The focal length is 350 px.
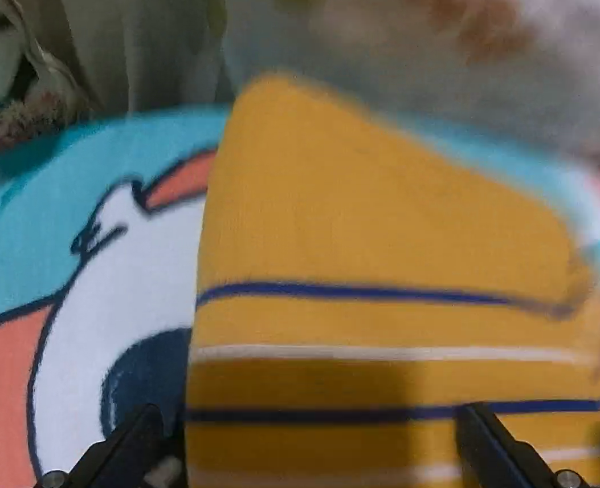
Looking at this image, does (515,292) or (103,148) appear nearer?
(515,292)

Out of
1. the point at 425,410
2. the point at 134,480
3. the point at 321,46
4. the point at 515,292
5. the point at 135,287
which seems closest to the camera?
the point at 134,480

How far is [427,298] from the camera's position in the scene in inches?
4.66

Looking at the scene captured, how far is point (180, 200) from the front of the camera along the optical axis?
201 mm

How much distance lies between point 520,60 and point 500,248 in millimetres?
139

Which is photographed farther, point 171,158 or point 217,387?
point 171,158

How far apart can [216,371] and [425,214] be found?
109 millimetres

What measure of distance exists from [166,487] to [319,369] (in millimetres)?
98

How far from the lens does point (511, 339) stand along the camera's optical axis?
11.0 centimetres

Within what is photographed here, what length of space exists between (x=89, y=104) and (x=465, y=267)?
0.342m

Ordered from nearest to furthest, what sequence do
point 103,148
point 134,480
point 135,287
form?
1. point 134,480
2. point 135,287
3. point 103,148

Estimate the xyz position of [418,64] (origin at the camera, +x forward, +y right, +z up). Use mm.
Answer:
(198, 74, 119)

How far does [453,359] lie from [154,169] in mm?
203

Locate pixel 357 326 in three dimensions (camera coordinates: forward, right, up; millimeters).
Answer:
(113, 19, -27)

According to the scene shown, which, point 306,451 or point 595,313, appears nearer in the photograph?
point 306,451

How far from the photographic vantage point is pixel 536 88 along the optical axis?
0.187m

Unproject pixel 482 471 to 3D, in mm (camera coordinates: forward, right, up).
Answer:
(75, 53, -63)

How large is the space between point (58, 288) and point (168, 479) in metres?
0.123

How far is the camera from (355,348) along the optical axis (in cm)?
10.9

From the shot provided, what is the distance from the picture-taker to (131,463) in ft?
0.247

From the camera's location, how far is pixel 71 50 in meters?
0.228

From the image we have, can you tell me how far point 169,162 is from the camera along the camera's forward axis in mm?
218

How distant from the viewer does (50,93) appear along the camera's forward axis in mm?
221
